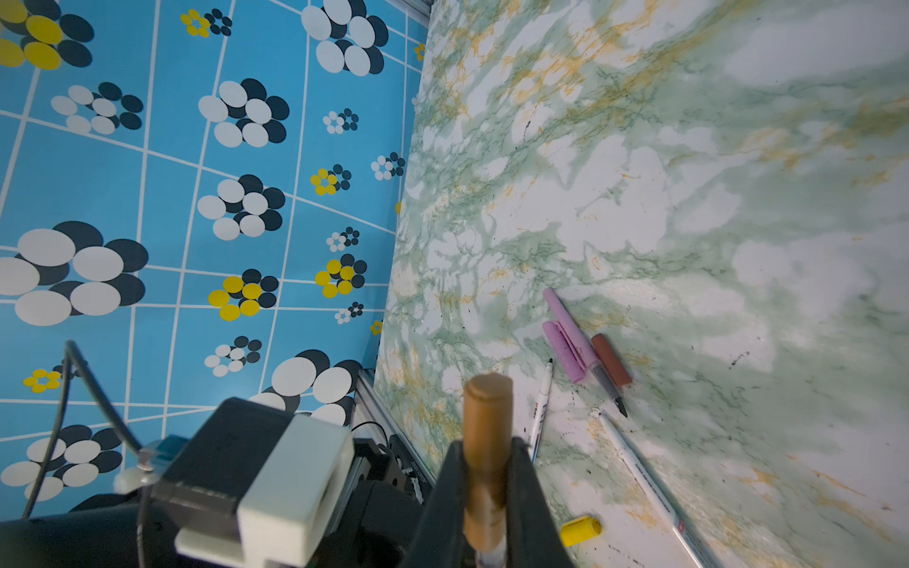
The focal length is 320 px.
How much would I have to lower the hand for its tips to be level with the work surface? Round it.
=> 19 cm
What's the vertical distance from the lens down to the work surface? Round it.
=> 25 cm
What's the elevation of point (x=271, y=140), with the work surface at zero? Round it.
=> 21 cm
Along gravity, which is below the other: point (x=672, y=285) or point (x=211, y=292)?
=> point (x=672, y=285)
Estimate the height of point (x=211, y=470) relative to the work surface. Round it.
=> 25 cm
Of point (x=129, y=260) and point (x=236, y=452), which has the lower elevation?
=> point (x=236, y=452)
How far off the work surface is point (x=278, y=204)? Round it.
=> 19 cm
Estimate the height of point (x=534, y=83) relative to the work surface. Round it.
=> 0 cm
